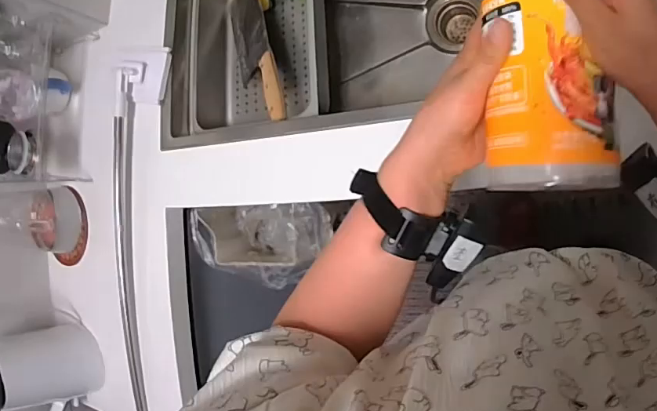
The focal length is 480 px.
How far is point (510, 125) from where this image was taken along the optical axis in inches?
11.55

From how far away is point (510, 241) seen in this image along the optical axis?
131.0 cm

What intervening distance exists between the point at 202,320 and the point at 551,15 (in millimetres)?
810

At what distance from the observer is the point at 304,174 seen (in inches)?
28.43

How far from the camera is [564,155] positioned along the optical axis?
0.277m

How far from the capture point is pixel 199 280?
88.7 centimetres

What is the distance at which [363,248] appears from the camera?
1.158 ft

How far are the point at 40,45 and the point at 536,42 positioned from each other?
85.8 centimetres

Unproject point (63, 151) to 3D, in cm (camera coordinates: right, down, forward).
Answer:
(-57.3, -9.2, 92.1)

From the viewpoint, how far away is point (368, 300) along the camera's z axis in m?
0.358

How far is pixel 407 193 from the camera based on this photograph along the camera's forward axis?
0.340 m

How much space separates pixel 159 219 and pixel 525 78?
2.178 feet

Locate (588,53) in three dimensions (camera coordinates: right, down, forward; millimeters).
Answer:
(164, -90, 261)

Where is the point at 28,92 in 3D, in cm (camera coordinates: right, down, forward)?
(-54.6, -17.7, 73.0)

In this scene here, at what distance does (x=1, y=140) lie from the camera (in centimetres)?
77.6
